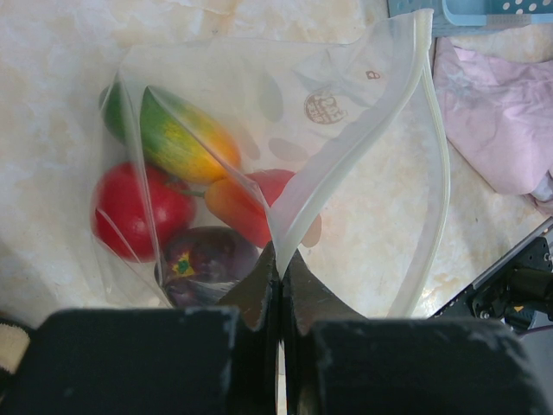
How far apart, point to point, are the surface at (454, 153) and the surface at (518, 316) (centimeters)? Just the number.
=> 31.0
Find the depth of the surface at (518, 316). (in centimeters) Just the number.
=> 55.5
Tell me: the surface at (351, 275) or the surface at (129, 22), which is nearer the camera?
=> surface at (129, 22)
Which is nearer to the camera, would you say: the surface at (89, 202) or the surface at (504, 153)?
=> surface at (89, 202)
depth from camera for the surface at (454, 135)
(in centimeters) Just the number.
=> 45.6
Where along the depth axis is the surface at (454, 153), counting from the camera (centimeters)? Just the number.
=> 47.2
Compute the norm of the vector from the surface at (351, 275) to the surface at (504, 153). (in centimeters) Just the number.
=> 26.7
